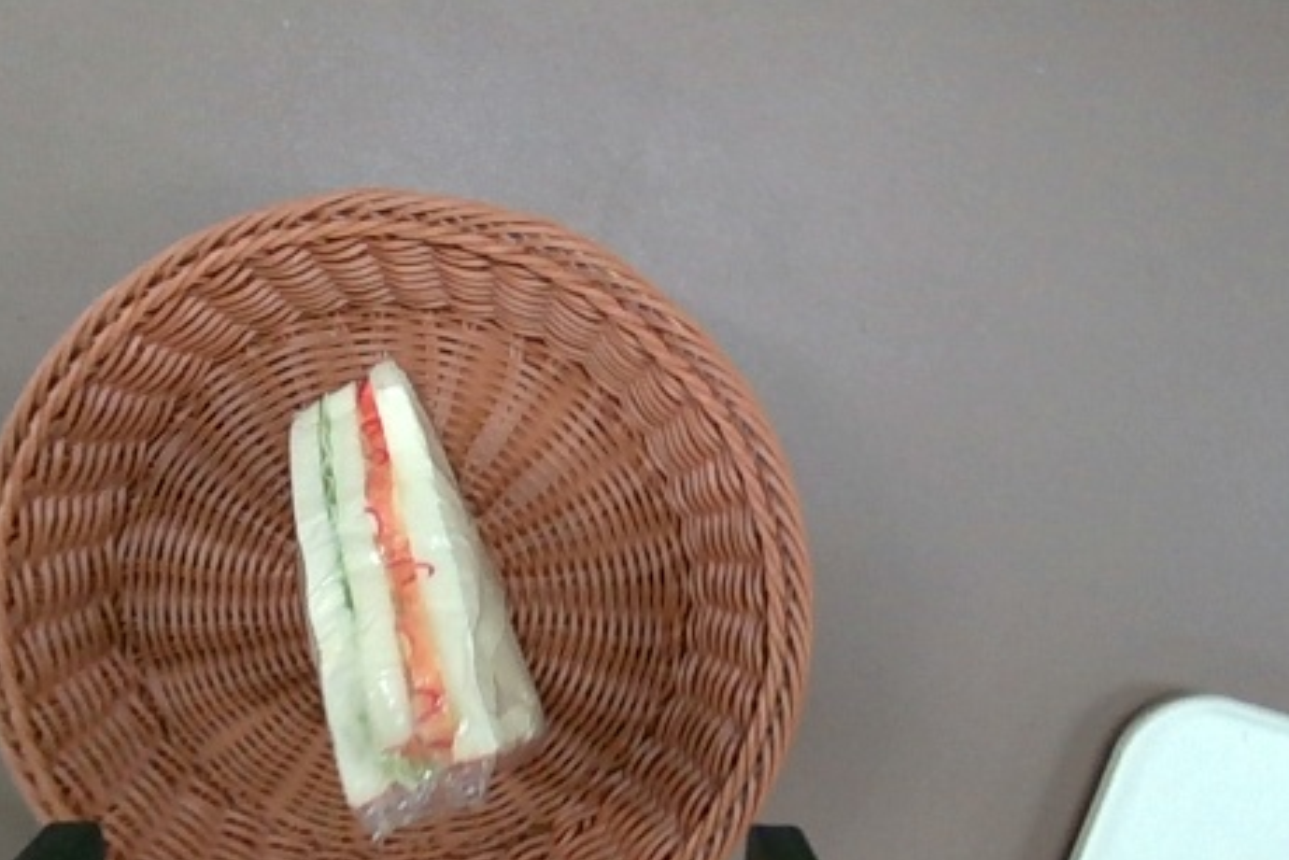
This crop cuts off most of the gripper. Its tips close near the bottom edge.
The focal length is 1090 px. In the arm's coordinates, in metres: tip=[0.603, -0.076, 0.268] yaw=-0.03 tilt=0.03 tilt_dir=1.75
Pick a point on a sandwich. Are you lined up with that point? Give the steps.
Sandwich: at (399, 600)
Spot straight below the gripper: (476, 589)
Offset right in the picture ≈ -0.023 m
Offset up in the picture ≈ -0.003 m
Picture right, in the arm's axes = (cos(yaw), sin(yaw)) = (cos(-0.03), sin(-0.03)) = (1.000, -0.030)
Picture up, in the arm's axes = (-sin(yaw), cos(yaw)) = (0.030, 1.000)
Move = offset right × picture right + offset up × picture up = -0.023 × (1.000, -0.030) + (-0.003) × (0.030, 1.000) = (-0.023, -0.002) m
Goal = tip + move = (0.603, -0.076) + (-0.023, -0.002) = (0.580, -0.078) m
Length of the move = √((-0.023)² + (-0.002)²) = 0.023 m
Lined up (within 0.02 m)? 0.023 ≥ 0.02, so no
